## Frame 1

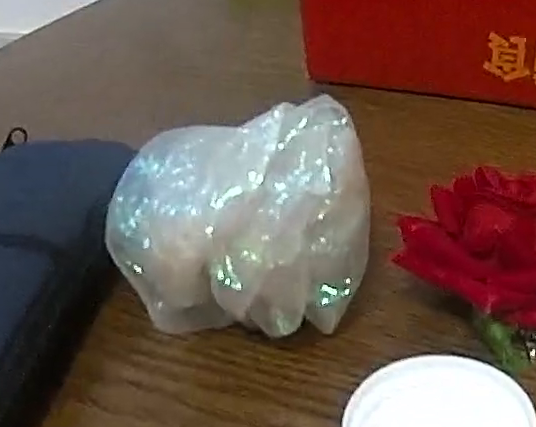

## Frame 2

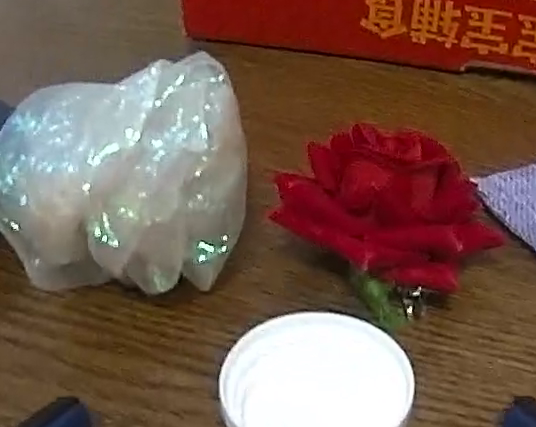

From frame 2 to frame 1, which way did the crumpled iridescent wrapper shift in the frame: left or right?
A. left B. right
B
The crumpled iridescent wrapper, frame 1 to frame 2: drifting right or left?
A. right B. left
B
